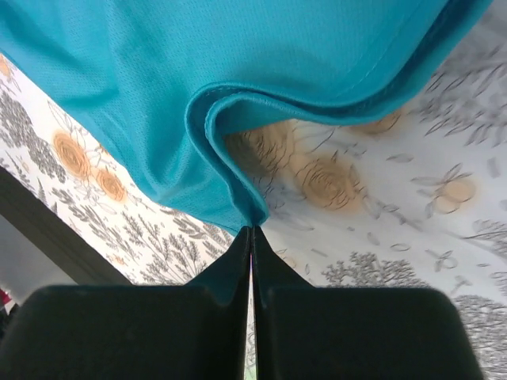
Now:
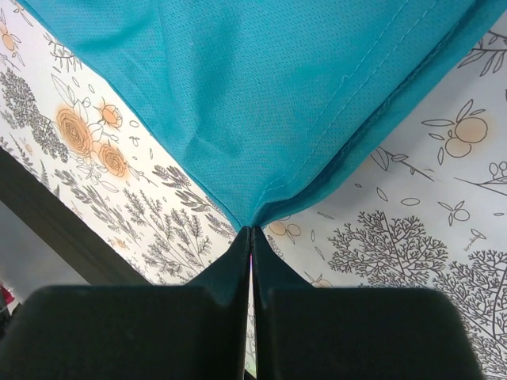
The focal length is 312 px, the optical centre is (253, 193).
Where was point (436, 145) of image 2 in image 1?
[424, 200]
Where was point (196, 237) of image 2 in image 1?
[194, 261]
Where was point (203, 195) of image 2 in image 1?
[200, 224]
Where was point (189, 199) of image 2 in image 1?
[187, 227]
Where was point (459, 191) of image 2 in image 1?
[447, 243]
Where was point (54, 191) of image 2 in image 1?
[51, 207]
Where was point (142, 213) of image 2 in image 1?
[140, 235]
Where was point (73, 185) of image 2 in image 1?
[70, 204]
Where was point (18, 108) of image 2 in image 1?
[14, 129]
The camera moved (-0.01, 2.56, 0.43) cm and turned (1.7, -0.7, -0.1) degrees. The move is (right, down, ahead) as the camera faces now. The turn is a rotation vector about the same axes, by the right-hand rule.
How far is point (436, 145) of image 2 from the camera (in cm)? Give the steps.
Same point in image 1: (424, 200)
Lens distortion: small
Corrected for the turn = (424, 200) rotated by (-1.7, 0.7, 0.1) degrees = (429, 210)
Shift in y = 210 − 145 = 65 px
Pixels from centre = 210 − 193 = 17 px
Depth = (focal length × move down − pixels from centre × move ahead) ÷ shift = (312 × 2.56 − 17 × 0.43) ÷ 65 = (798.72 − 7.31) ÷ 65 = 791.41 ÷ 65 = 12.2 cm
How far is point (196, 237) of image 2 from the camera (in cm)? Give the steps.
Same point in image 1: (194, 261)
Lens distortion: small
Corrected for the turn = (194, 261) rotated by (-1.7, 0.7, 0.1) degrees = (197, 270)
Shift in y = 270 − 237 = 33 px
Pixels from centre = 270 − 193 = 77 px
Depth = (focal length × move down − pixels from centre × move ahead) ÷ shift = (312 × 2.56 − 77 × 0.43) ÷ 33 = (798.72 − 33.11) ÷ 33 = 765.61 ÷ 33 = 23.2 cm
